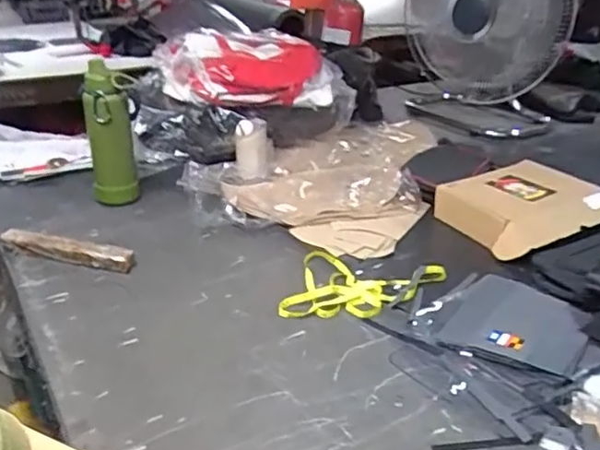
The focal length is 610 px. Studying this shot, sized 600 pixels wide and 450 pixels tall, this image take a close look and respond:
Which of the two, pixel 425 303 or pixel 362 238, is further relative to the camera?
pixel 362 238

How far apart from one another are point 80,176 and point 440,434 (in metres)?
1.109

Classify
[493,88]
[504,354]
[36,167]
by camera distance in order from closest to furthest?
[504,354], [36,167], [493,88]

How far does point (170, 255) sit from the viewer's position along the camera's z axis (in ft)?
3.901

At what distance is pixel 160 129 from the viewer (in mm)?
1692

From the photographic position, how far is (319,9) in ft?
8.757

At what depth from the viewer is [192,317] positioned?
991 mm

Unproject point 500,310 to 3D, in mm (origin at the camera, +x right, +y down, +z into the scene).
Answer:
(309, 132, 942)

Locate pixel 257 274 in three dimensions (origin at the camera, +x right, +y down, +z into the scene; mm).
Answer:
(-76, 89, 1101)

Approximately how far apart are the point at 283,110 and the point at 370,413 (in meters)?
1.115

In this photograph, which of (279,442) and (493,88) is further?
(493,88)

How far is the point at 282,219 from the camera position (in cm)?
137.1

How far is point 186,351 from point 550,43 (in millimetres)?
1633

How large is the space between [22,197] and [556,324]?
121.1cm

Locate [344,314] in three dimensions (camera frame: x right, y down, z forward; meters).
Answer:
(0.070, 0.143, 0.970)

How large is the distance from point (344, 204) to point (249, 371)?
64.2 centimetres

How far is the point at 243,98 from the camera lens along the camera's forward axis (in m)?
1.741

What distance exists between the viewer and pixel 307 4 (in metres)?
2.767

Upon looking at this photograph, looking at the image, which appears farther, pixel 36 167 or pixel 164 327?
pixel 36 167

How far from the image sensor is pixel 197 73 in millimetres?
1728

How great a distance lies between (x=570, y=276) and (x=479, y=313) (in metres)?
0.220

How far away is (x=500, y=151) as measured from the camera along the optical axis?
6.061ft

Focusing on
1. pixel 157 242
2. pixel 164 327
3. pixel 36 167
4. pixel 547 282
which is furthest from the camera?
pixel 36 167
